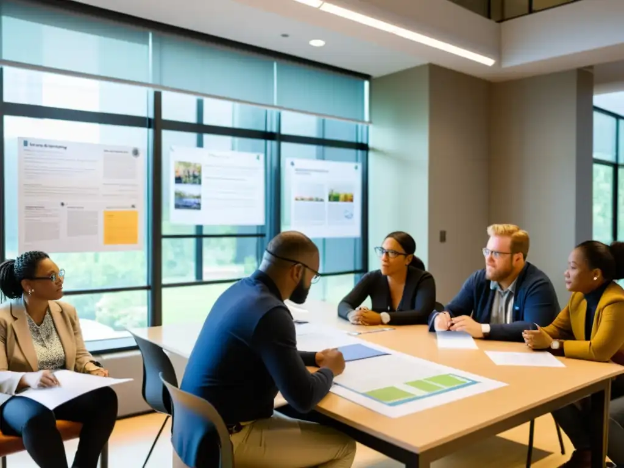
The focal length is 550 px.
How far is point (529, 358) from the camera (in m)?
2.33
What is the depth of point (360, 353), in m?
2.40
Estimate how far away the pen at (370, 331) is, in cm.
292.4
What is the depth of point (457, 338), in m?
2.66
